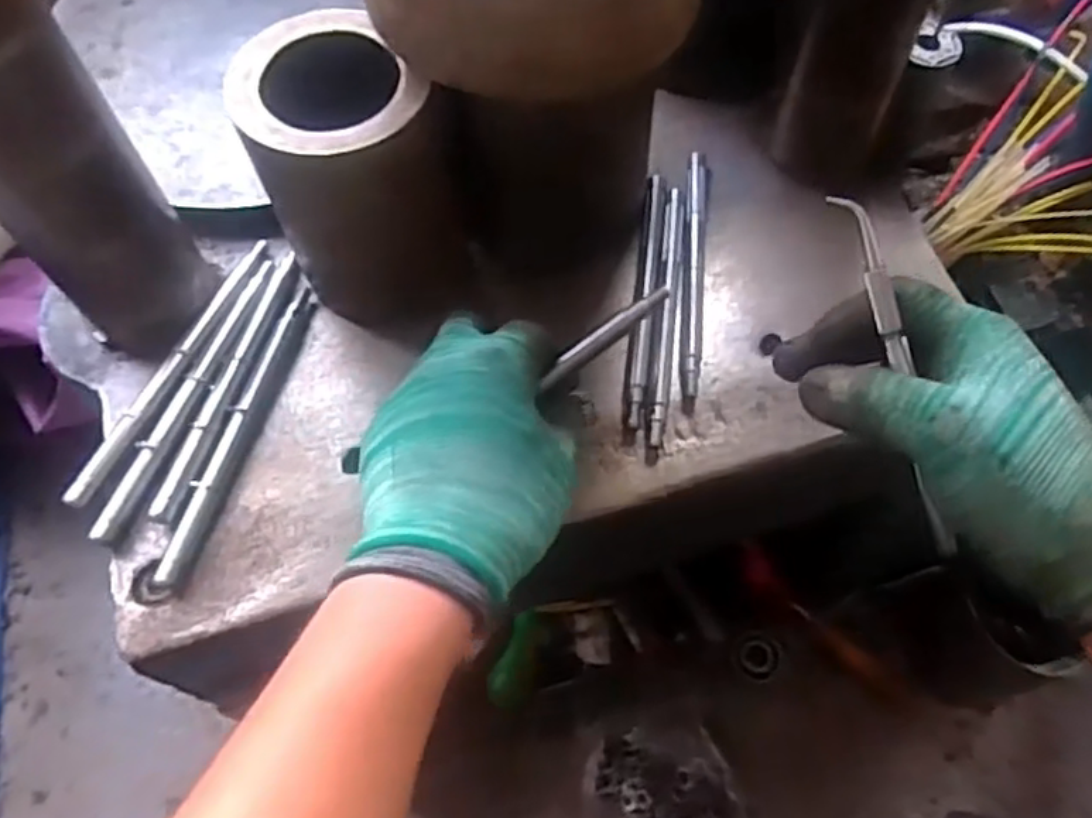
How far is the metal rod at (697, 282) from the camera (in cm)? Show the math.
Opposite edges: (698, 152), (691, 414)
Physical size ≈ 15.0 cm
Apparent size = √((698 - 691)² + (414 - 152)²) = 262 px
Focal length ≈ 880 px
Distance = focal length × physical size / apparent size = 880 × 15.0 / 262 = 50.4 cm
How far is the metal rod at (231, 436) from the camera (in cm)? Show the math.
Opposite edges: (309, 287), (158, 593)
Physical size ≈ 17.0 cm
Apparent size = √((309 - 158)² + (593 - 287)²) = 341 px
Distance = focal length × physical size / apparent size = 880 × 17.0 / 341 = 43.9 cm
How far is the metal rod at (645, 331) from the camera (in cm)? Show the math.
Opposite edges: (661, 175), (629, 442)
Physical size ≈ 14.9 cm
Apparent size = √((661 - 629)² + (442 - 175)²) = 269 px
Distance = focal length × physical size / apparent size = 880 × 14.9 / 269 = 48.7 cm
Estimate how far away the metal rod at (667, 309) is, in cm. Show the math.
Opposite edges: (678, 189), (651, 460)
Physical size ≈ 15.0 cm
Apparent size = √((678 - 651)² + (460 - 189)²) = 272 px
Distance = focal length × physical size / apparent size = 880 × 15.0 / 272 = 48.5 cm
